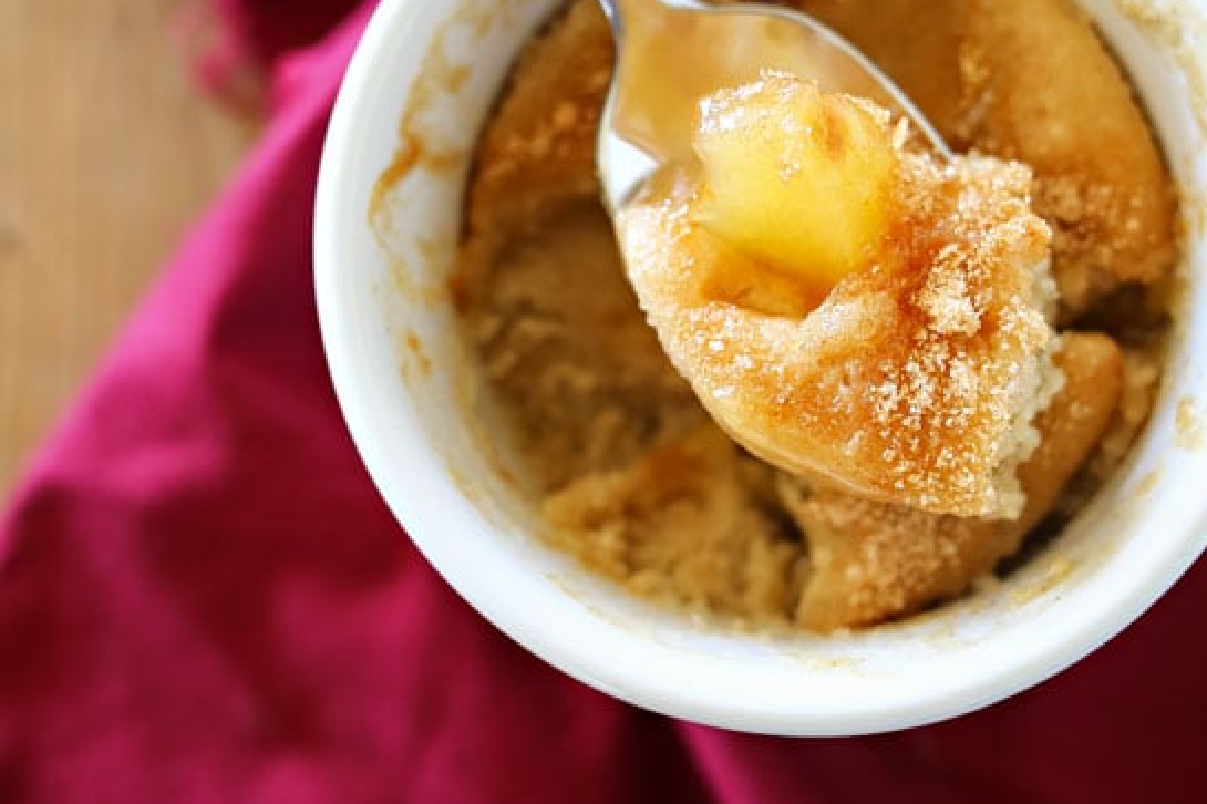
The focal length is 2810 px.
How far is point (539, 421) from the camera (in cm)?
29.9
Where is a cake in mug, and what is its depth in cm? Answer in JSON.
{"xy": [813, 304], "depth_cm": 26.8}
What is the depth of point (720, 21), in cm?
28.8
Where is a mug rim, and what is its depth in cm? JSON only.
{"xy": [632, 630], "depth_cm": 27.3}
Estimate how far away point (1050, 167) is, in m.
0.287
